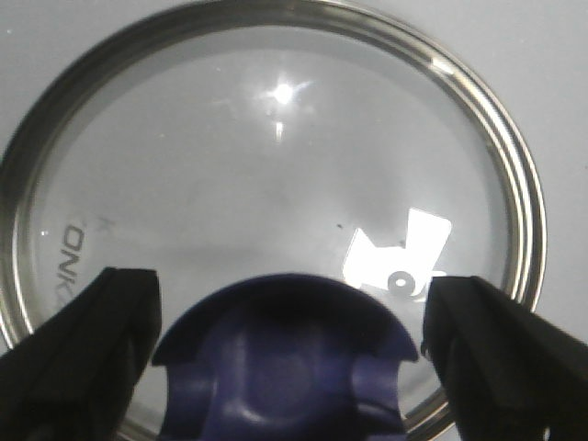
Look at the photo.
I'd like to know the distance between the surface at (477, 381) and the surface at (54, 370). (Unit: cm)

7.1 centimeters.

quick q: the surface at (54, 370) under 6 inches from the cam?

Yes.

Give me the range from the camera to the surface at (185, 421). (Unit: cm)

10.0 centimeters.

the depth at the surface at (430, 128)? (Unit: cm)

14.2 centimeters.

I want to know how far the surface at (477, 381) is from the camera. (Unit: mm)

79 millimeters.

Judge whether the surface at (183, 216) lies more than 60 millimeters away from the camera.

Yes.

